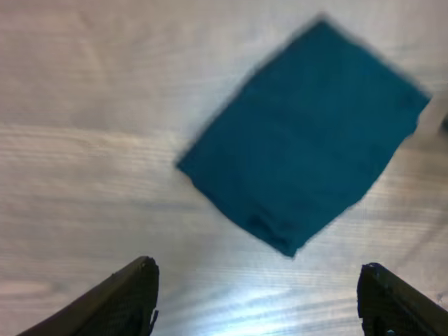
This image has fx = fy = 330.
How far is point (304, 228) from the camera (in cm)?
36.3
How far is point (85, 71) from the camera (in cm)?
34.6
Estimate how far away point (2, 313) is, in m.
0.335
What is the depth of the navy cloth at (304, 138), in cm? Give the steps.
Real size ≈ 24.3 cm
Edges: (234, 222), (373, 56)
Size in pixels = √((373 − 234)² + (222 − 56)²) = 217 px
Depth = focal length × real size / size in pixels = 330 × 24.3 / 217 = 37.0 cm
